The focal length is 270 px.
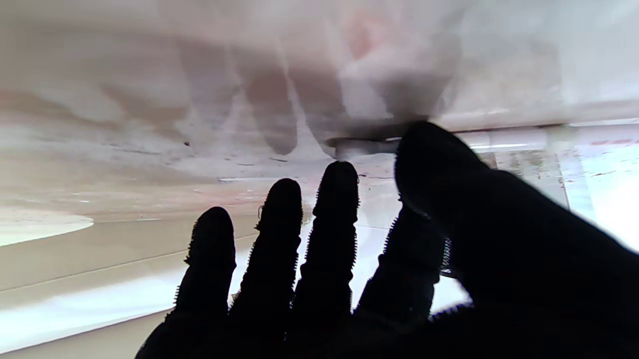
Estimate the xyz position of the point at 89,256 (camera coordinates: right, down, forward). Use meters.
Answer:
(-0.331, 0.116, 0.404)

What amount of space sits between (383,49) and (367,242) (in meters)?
0.588

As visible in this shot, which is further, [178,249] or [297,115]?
[178,249]

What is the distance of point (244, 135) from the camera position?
0.091 m

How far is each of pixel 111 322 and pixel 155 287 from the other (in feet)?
0.224

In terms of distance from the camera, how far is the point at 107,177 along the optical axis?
0.440ft

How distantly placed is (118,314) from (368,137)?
0.470m

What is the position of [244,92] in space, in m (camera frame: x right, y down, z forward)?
(-0.015, -0.019, 0.062)

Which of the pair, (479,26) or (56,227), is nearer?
(479,26)

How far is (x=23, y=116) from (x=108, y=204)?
200mm

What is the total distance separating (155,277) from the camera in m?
0.425

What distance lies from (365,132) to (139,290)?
1.511 ft

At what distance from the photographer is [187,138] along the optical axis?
3.50 inches

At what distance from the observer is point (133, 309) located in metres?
0.401

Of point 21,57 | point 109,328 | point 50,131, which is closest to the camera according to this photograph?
point 21,57

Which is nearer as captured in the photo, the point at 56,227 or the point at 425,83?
the point at 425,83

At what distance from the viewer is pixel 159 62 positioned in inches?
1.90

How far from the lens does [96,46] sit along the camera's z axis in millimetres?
43

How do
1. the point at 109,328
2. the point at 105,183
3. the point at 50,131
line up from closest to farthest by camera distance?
the point at 50,131
the point at 105,183
the point at 109,328

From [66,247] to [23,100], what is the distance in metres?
0.470

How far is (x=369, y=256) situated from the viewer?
0.597 m

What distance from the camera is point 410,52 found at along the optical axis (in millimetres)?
50

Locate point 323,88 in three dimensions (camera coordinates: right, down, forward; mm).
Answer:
(3, -20, 62)
